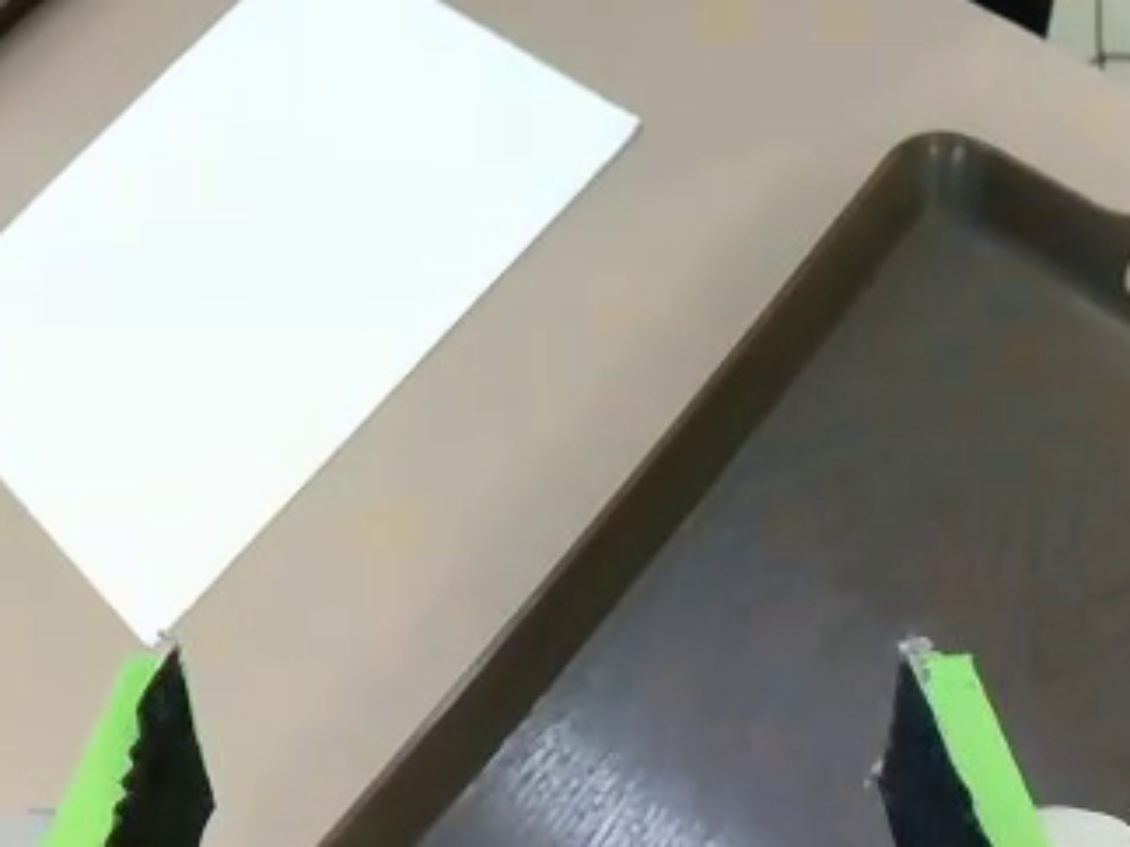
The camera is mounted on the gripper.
- How far does the camera sit from the paper? Use cm. Leave out the unit.
= 53.3
- Need the paper's length. Use cm. Leave out the unit.
= 29.4
